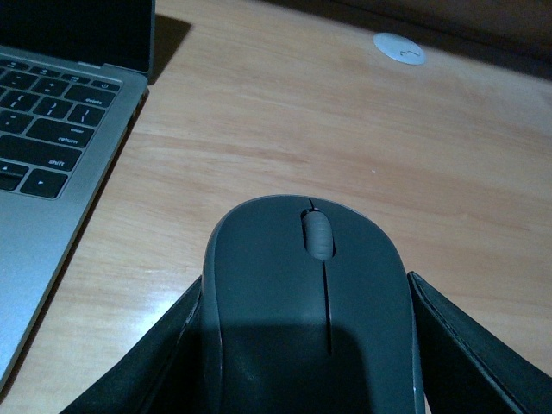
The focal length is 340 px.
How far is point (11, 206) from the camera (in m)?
0.166
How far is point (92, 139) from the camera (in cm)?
20.4
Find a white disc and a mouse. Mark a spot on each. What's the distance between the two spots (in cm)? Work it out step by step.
White disc: pixel (398, 48), depth ≈ 41.1 cm
Mouse: pixel (310, 319), depth ≈ 7.6 cm
Gap across the image ≈ 26.1 cm
Depth gap = 41.1 - 7.6 = 33.5 cm
Straight-line distance = √(gap across the image² + depth gap²) = √(26.1² + 33.5²) = 42.5 cm
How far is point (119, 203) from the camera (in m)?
0.196
